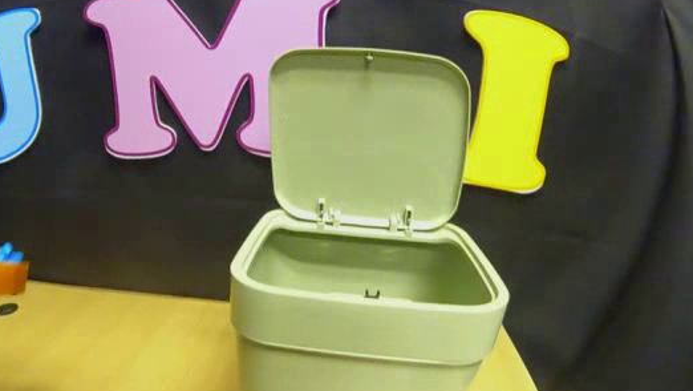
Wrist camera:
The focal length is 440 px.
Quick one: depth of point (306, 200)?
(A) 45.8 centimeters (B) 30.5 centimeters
A
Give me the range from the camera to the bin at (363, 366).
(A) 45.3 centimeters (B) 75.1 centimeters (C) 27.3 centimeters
C
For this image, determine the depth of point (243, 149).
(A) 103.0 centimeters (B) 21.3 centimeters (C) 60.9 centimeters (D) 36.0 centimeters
C
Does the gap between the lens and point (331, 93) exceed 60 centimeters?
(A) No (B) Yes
A
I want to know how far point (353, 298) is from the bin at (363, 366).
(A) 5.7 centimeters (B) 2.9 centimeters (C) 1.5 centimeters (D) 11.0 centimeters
A
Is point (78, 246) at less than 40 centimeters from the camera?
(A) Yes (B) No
B
